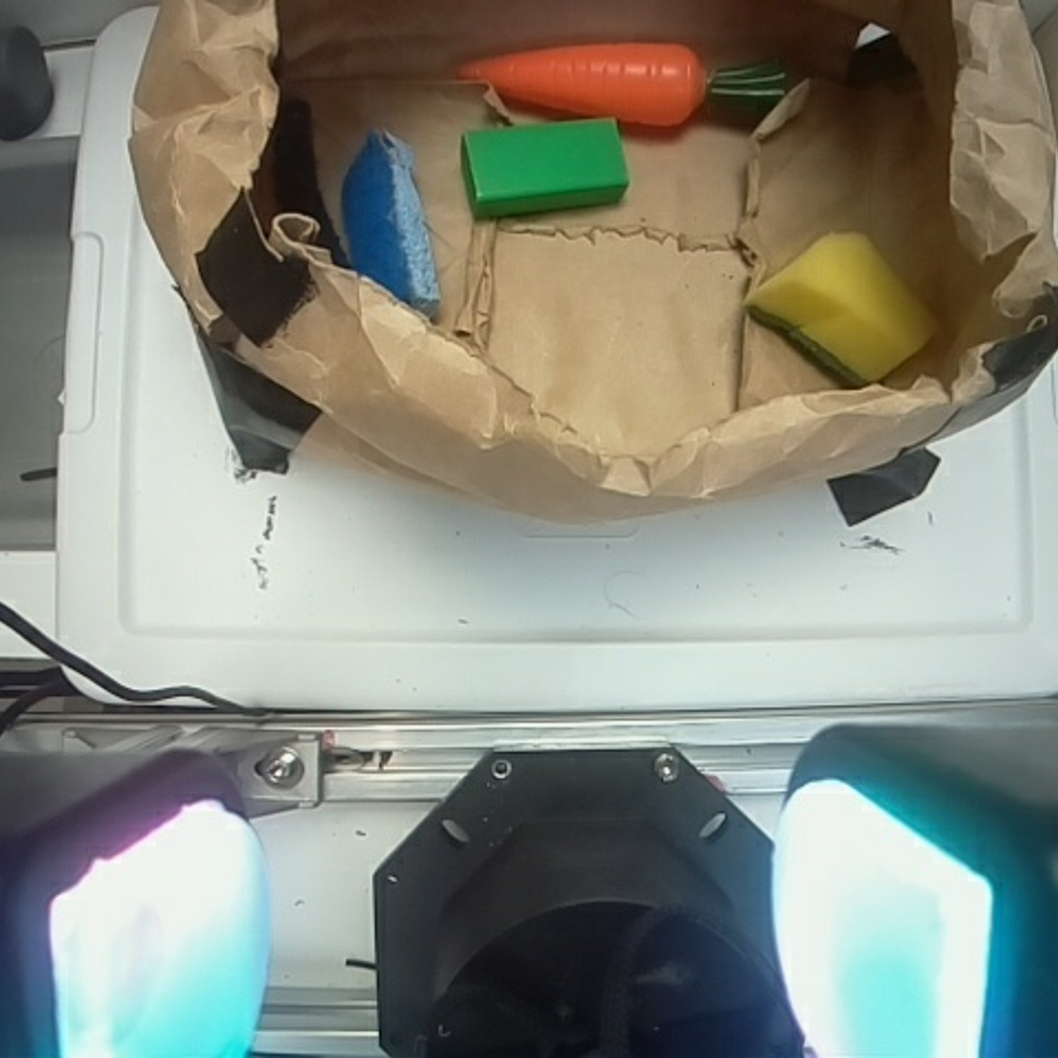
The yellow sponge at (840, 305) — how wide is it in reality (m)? 0.041 metres.
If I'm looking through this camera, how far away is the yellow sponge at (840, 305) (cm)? 25.0 centimetres.
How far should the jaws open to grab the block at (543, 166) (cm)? 3.3 centimetres.
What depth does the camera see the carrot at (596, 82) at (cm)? 27.0 centimetres.
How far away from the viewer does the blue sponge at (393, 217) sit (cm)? 25.7 centimetres.
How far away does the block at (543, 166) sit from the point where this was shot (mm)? 272 millimetres.
